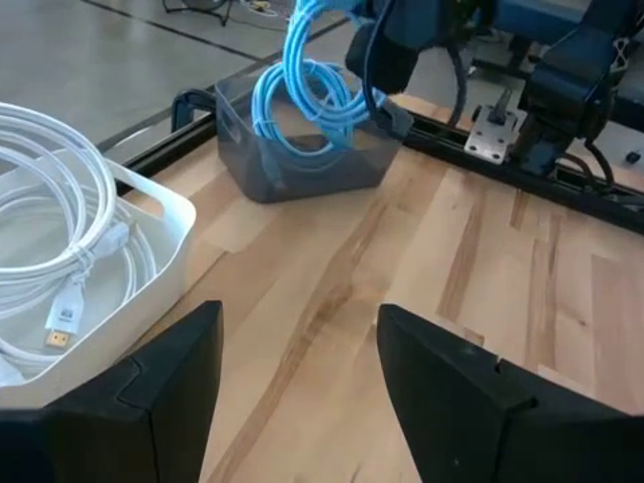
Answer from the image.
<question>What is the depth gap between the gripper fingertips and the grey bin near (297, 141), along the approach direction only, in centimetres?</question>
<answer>Measured along the approach axis, the fingertips are short of the grey bin near (297, 141) by 36.6 centimeters.</answer>
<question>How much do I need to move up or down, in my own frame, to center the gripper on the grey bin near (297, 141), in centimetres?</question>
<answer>Looking through the wrist camera, the vertical separation between the gripper's forward line and the grey bin near (297, 141) is 0.5 centimeters up.</answer>
